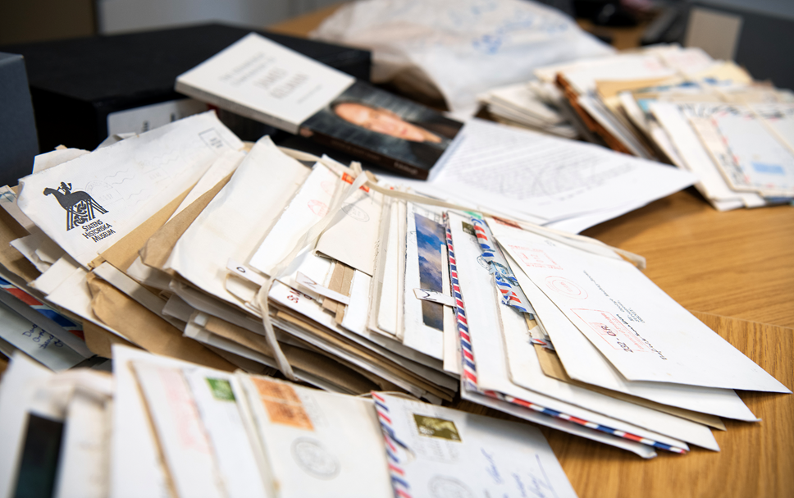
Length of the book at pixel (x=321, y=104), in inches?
9.0 in
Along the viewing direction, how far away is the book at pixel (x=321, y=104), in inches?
23.4 in
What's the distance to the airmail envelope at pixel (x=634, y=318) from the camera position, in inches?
15.8 in
